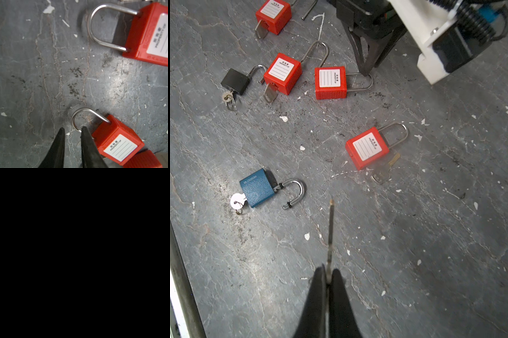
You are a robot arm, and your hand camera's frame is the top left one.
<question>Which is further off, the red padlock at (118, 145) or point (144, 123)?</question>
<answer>point (144, 123)</answer>
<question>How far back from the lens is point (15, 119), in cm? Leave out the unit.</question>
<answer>10.2</answer>
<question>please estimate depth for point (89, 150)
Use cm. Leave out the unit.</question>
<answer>7.0</answer>
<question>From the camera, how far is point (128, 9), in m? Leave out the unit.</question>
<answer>0.079</answer>
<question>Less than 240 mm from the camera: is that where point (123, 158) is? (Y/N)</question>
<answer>Y</answer>
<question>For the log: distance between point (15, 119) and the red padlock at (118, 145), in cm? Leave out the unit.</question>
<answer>12.0</answer>
